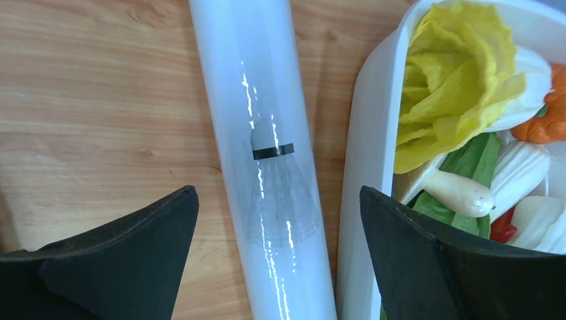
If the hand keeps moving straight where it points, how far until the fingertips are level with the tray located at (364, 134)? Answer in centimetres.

7 centimetres

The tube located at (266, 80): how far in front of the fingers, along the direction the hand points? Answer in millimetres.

65 millimetres

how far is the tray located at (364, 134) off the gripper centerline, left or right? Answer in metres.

0.07 metres right

